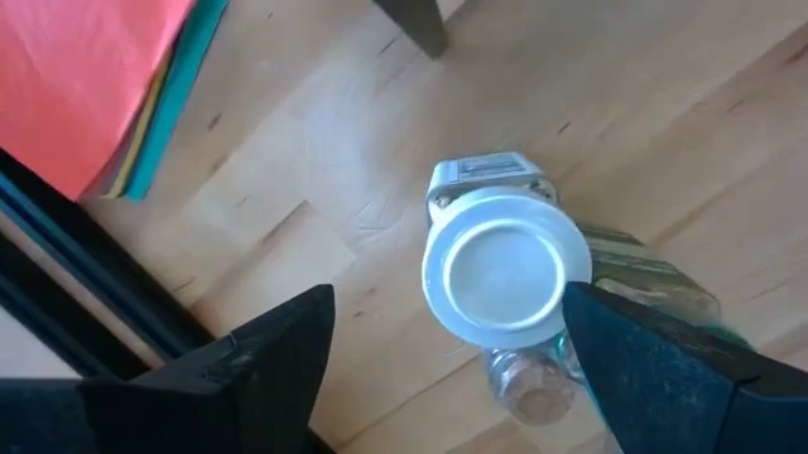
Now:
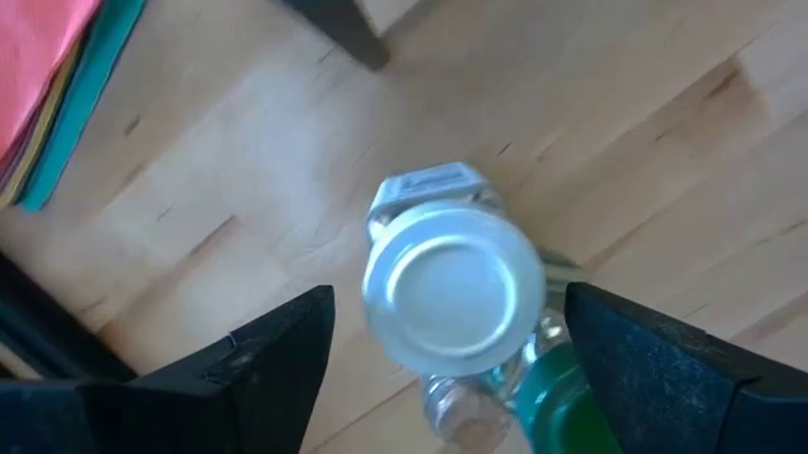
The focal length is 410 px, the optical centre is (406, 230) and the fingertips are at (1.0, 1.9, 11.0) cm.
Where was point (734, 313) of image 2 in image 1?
[800, 297]
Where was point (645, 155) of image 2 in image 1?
[715, 128]
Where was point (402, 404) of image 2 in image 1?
[465, 377]
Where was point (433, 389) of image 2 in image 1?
[496, 361]
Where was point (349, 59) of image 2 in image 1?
[410, 48]
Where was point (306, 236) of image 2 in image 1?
[371, 218]
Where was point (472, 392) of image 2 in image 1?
[536, 364]
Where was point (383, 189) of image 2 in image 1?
[439, 172]
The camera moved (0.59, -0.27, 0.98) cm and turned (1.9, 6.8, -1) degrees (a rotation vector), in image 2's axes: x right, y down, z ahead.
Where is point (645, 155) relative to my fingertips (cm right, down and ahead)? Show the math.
In image 1: (715, 128)
Lens distortion: small
Corrected for the turn = (715, 128) rotated by (-1.9, -6.8, 1) degrees = (644, 154)
Disparity in x = 644 − 645 = -1 px, too small to triangulate
Estimated depth ≈ 19.6 cm
Right of the camera = (x − centre x) × depth ÷ focal length = (645 − 406) × 19.6 ÷ 410 = 11.4 cm
Down from the camera = (y − centre y) × depth ÷ focal length = (155 − 230) × 19.6 ÷ 410 = -3.6 cm
From the fingertips = (right, down, depth) − fingertips = (11.4, -3.6, 19.6) − (1.0, 1.9, 11.0) = (10.4, -5.5, 8.6) cm
Between the fingers? no
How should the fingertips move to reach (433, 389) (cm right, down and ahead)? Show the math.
In image 1: (496, 361)
Lens distortion: small
Corrected for the turn = (496, 361) rotated by (-1.9, -6.8, 1) degrees = (444, 375)
Disparity in y = 375 − 389 = -14 px
Pixels from centre = 375 − 230 = 145 px
Depth = (focal length × move down − pixels from centre × move ahead) ÷ disparity = (410 × (-0.27) − 145 × 0.98) ÷ (-14) = (-110.7 − 142.1) ÷ (-14) = -252.8 ÷ (-14) = 18.1 cm
Right of the camera = (x − centre x) × depth ÷ focal length = (433 − 406) × 18.1 ÷ 410 = 1.2 cm
Down from the camera = (y − centre y) × depth ÷ focal length = (389 − 230) × 18.1 ÷ 410 = 7.0 cm
From the fingertips = (right, down, depth) − fingertips = (1.2, 7.0, 18.1) − (1.0, 1.9, 11.0) = (0.2, 5.1, 7.1) cm
Between the fingers? no
